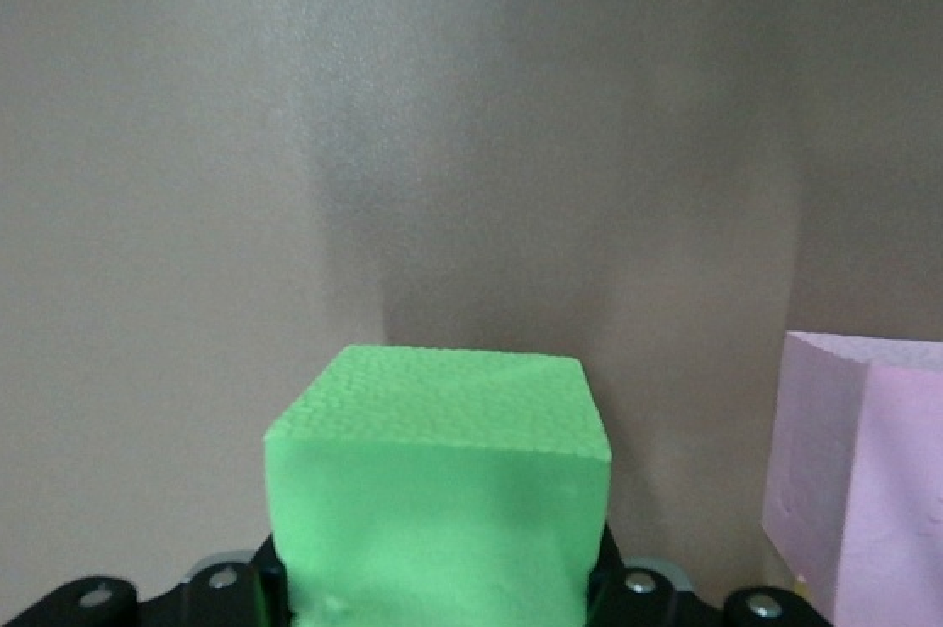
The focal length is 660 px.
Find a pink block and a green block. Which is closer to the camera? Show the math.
Pink block: at (898, 492), depth ≈ 14.6 cm
Green block: at (438, 478), depth ≈ 11.2 cm
Comparison: 11.2 < 14.6
Answer: green block
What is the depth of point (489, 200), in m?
0.198
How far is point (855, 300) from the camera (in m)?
0.197
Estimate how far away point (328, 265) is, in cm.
20.1
